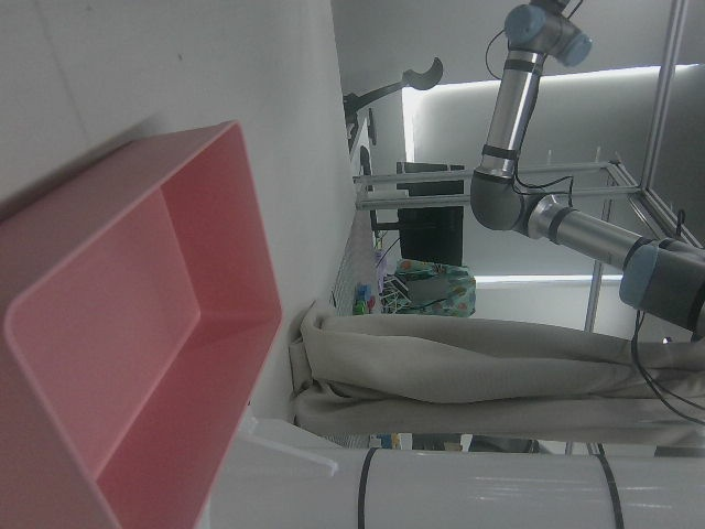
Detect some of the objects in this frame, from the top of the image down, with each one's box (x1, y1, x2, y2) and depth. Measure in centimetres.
1. pink plastic box: [0, 122, 281, 529]; 48.6 cm
2. beige cloth: [290, 303, 705, 446]; 90.0 cm

